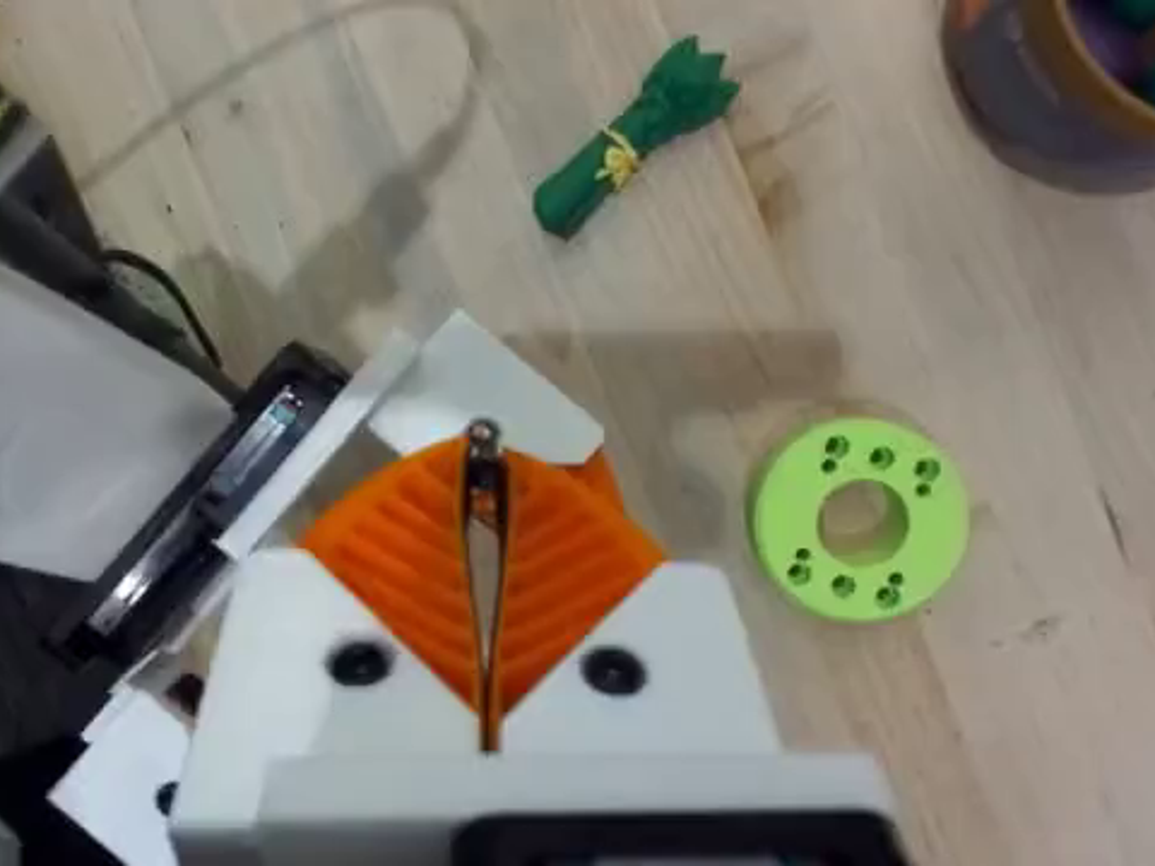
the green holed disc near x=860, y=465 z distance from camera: 37.3 cm.
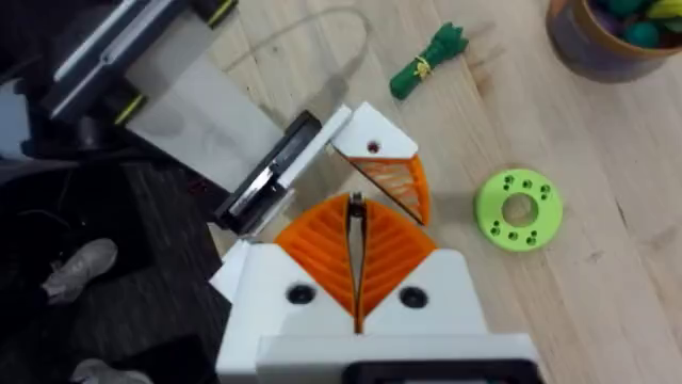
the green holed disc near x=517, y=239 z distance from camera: 41.9 cm.
